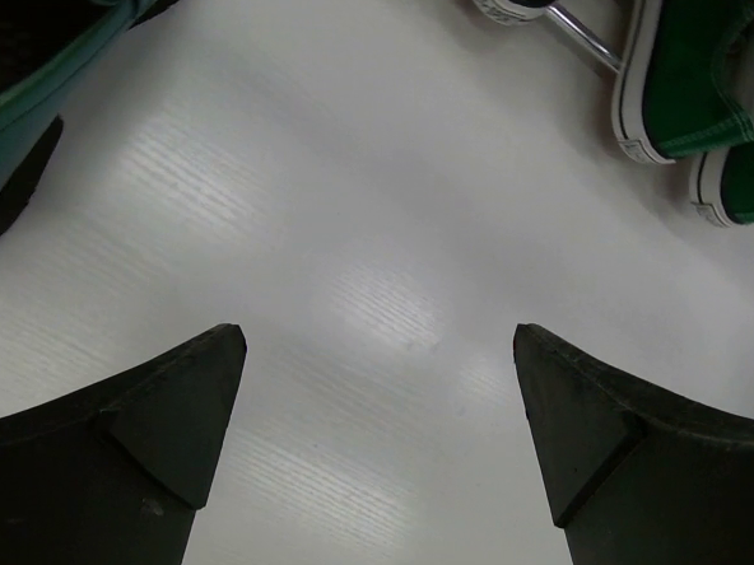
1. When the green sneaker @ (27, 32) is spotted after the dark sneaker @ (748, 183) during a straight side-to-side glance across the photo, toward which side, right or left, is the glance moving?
left
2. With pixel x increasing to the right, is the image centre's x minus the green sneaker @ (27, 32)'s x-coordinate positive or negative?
positive
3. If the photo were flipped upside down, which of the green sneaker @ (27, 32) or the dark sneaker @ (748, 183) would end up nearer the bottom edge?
the green sneaker
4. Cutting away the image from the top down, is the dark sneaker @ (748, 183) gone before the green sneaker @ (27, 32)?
no
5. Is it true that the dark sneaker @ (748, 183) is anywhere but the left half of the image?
yes
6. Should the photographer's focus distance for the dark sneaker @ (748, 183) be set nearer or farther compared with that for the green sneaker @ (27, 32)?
farther
